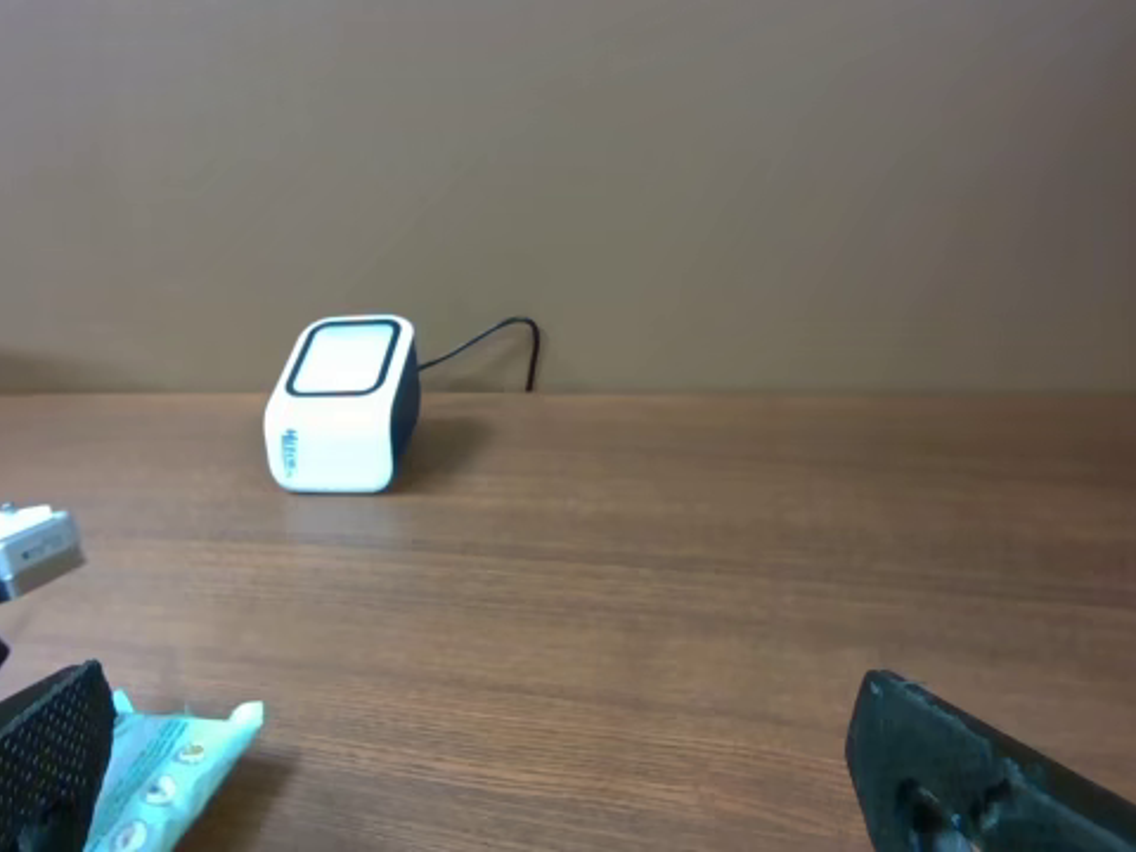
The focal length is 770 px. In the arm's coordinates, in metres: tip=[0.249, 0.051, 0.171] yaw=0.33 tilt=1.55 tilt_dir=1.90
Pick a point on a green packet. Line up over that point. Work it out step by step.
Green packet: pixel (173, 756)
Where the gripper would land: below the image
Error right in the image ~ -0.132 m
Error up in the image ~ 0.133 m
Image right, in the arm's axes = (cos(yaw), sin(yaw)) = (cos(0.33), sin(0.33)) = (0.946, 0.324)
Image up, in the arm's axes = (-sin(yaw), cos(yaw)) = (-0.324, 0.946)
Move = error right * image right + error up * image up = -0.132 * (0.946, 0.324) + 0.133 * (-0.324, 0.946) = (-0.168, 0.083) m
New position = tip + move = (0.249, 0.051) + (-0.168, 0.083) = (0.081, 0.134) m
Length of the move = sqrt((-0.168)**2 + 0.083**2) = 0.187 m
Already lined up (within 0.02 m)? 0.187 >= 0.02, so no
